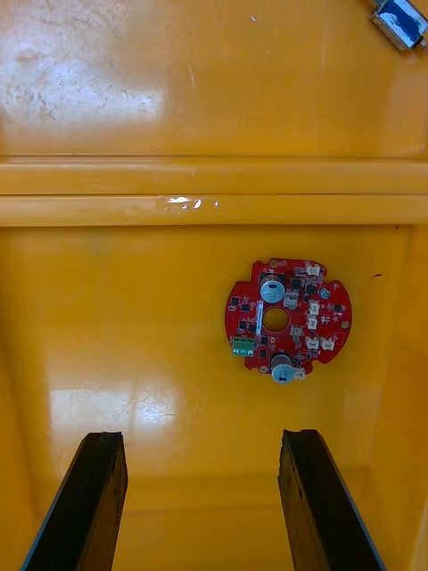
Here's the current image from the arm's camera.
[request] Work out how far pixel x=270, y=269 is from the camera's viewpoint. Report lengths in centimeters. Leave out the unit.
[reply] 25.0
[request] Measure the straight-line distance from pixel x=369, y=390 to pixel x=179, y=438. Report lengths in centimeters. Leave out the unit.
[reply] 16.5
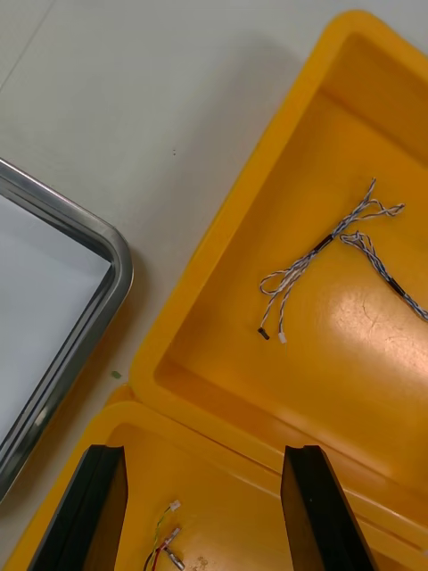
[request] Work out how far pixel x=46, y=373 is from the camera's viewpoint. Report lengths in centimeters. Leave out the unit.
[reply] 28.3
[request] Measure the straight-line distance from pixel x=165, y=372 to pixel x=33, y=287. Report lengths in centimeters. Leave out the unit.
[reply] 12.6
